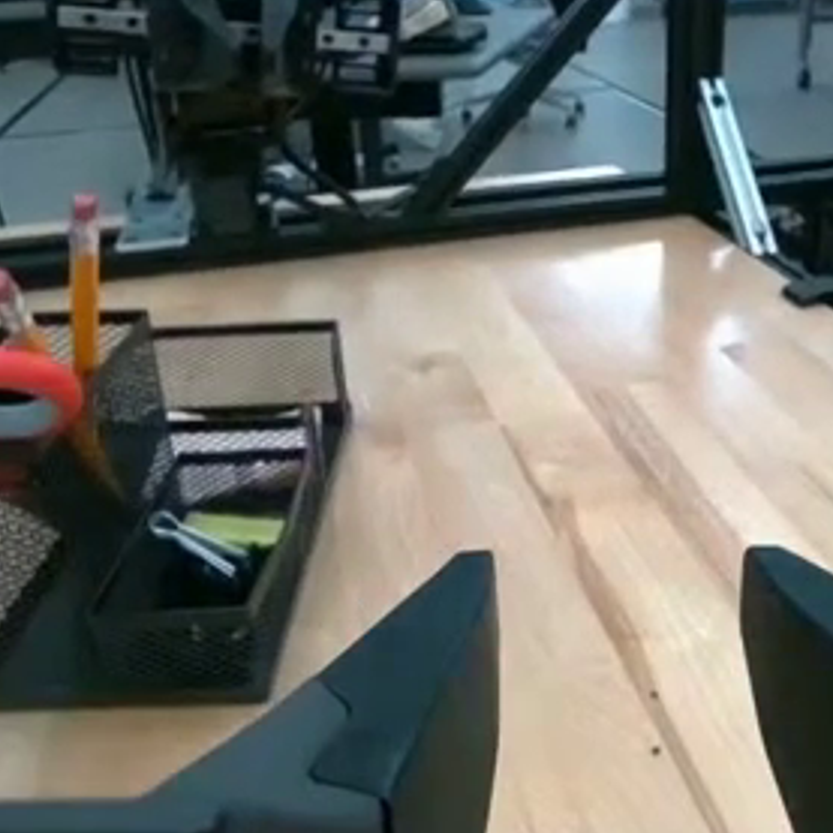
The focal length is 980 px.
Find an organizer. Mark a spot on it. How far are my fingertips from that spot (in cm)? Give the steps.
Where the fingertips would meet: at (612, 579), depth ~ 11.0 cm
Organizer: at (76, 614), depth ~ 32.1 cm
Forward = object depth - fingertip depth = 32.1 - 11.0 = 21.1 cm
Right of the fingertips ~ -15.7 cm
Down from the fingertips ~ 4.9 cm
Total distance = sqrt(forward**2 + right**2 + down**2) = sqrt(21.1**2 + (-15.7)**2 + 4.9**2) = 26.8 cm
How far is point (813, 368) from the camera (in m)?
0.53
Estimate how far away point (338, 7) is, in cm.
54.5
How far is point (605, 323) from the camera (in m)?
0.59
